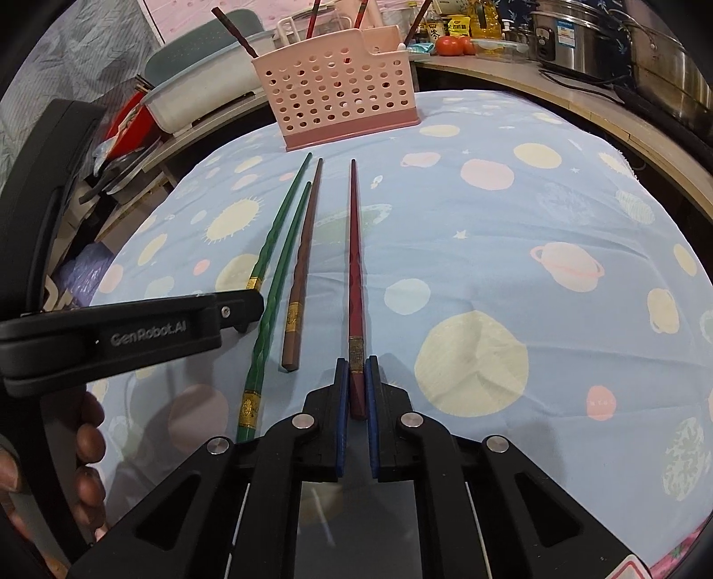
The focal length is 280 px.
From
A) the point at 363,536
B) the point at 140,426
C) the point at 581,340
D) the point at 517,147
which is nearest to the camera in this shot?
the point at 363,536

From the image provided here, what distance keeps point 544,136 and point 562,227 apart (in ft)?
0.600

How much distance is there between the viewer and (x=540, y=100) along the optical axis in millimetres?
309

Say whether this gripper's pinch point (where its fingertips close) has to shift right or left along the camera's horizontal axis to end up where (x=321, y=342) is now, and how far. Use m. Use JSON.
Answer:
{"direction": "left", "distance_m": 0.021}

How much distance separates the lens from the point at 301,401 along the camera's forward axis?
4.95 inches

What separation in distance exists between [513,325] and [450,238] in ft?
0.230

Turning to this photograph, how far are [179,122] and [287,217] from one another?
686 millimetres

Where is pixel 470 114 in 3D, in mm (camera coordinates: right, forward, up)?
(156, 297, 258)

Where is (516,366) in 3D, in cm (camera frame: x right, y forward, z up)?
(7.2, 11.0, -3.0)

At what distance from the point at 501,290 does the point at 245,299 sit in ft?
0.454

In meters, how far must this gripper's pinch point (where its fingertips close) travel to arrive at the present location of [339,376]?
0.026

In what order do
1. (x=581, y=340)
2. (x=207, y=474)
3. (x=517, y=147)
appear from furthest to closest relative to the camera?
(x=517, y=147), (x=581, y=340), (x=207, y=474)

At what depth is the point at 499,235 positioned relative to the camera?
0.158 metres

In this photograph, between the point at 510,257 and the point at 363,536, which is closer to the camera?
the point at 363,536

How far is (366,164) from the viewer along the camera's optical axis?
0.821ft

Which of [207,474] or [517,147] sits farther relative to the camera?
[517,147]

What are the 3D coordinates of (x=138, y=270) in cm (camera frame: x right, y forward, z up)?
(-27.0, 25.8, 3.6)

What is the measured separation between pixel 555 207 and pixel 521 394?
0.489ft

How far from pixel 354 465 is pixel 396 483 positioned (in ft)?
0.064

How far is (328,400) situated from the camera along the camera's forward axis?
0.091 m

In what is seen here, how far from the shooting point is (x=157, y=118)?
0.490 m

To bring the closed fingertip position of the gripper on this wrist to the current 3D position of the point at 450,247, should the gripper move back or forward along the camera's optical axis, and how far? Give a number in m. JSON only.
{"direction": "forward", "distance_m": 0.032}

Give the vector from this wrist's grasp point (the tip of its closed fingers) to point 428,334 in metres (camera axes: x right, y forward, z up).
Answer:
(0.033, 0.002, 0.020)

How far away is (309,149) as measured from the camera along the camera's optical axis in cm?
31.5

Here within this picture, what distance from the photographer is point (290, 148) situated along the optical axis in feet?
1.082

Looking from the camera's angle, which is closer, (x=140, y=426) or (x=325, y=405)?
(x=325, y=405)

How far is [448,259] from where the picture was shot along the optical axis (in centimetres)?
15.6
